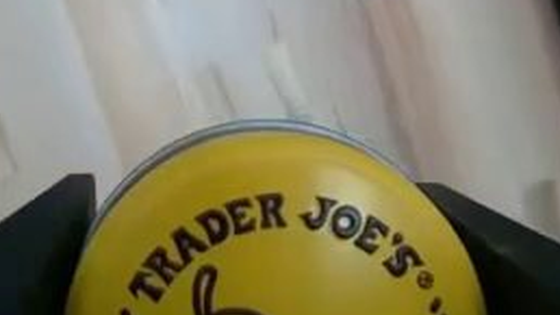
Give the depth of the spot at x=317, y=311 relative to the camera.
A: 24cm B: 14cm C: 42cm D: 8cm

D

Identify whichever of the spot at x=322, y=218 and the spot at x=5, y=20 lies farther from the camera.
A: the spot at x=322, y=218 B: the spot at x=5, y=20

B

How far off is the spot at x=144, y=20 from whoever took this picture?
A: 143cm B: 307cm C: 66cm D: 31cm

D

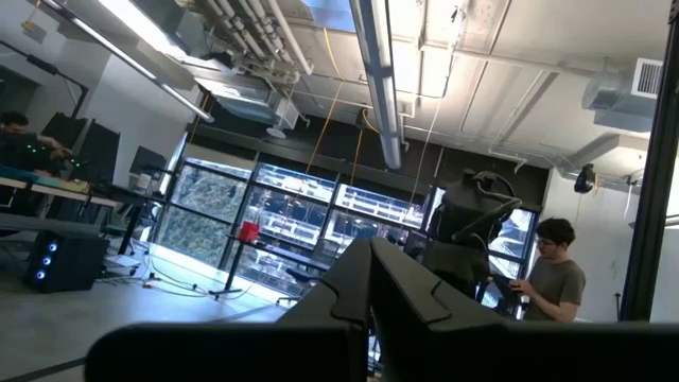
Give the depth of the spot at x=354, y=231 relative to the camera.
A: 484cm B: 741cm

A

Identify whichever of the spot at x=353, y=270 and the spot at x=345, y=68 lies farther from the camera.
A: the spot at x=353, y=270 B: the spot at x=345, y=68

B

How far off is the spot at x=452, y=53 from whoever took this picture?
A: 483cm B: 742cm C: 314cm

C

